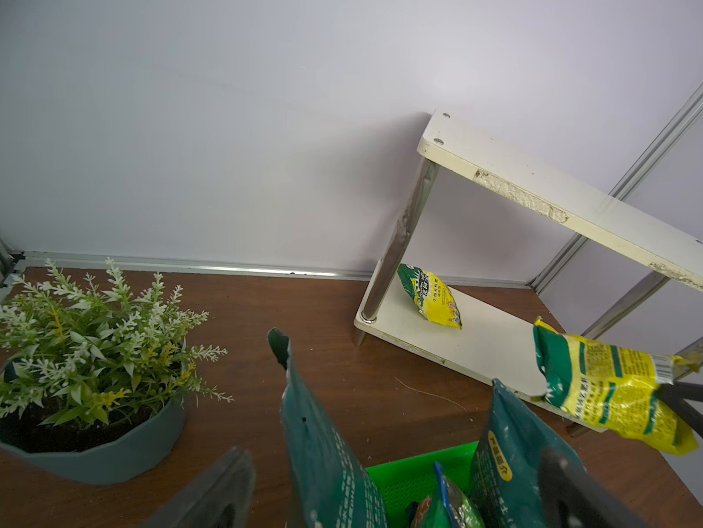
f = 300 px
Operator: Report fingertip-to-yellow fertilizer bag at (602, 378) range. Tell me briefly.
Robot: Roughly 12.0 in.
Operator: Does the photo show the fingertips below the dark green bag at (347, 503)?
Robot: No.
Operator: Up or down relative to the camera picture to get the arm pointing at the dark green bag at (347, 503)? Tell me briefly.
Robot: Needs to go down.
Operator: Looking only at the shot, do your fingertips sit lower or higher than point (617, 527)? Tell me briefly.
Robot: In the shot, the fingertips appear higher than point (617, 527).
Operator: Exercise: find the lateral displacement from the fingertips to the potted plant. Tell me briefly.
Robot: Maybe 8.7 in to the left.
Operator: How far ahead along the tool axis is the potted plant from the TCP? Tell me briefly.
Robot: 3.7 in more.
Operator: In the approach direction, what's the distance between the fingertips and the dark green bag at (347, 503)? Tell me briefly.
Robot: 1.3 in or so.
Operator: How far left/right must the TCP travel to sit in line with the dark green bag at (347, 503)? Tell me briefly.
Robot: From here, 0.9 in to the left.
